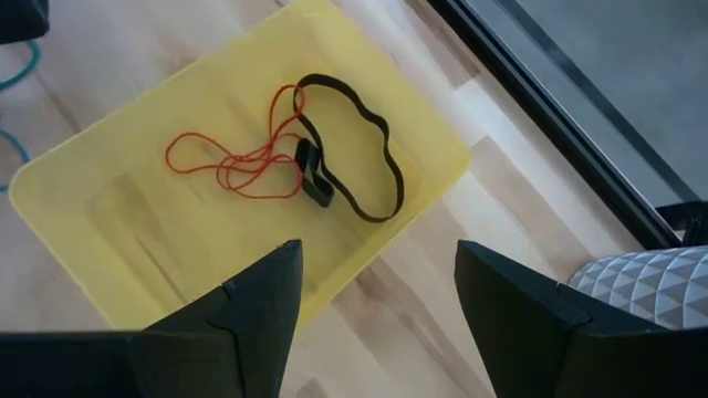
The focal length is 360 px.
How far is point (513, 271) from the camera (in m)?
0.083
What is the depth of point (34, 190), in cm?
25.3
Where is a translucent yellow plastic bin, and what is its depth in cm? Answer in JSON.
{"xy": [146, 231], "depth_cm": 27.9}
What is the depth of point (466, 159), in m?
0.335
